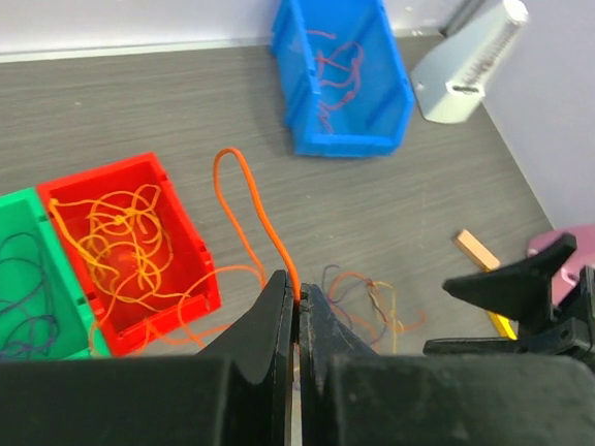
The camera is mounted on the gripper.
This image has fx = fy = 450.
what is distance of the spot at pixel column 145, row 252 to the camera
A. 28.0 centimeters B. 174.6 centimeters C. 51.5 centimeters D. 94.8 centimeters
C
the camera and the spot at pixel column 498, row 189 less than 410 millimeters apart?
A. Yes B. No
B
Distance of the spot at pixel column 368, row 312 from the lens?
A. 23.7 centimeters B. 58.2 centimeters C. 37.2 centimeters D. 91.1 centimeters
B
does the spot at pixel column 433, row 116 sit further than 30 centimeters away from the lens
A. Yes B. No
A
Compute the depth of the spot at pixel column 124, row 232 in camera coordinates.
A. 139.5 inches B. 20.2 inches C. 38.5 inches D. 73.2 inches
B
